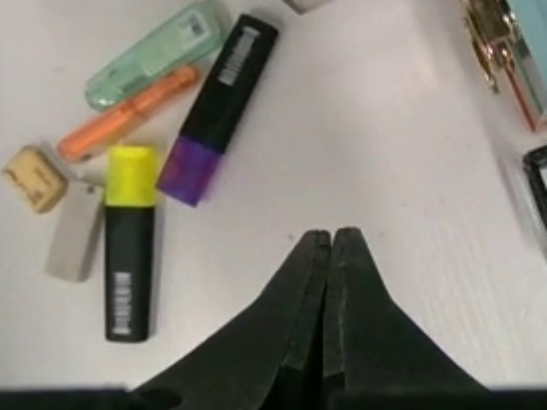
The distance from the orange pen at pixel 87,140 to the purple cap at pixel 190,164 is six centimetres.
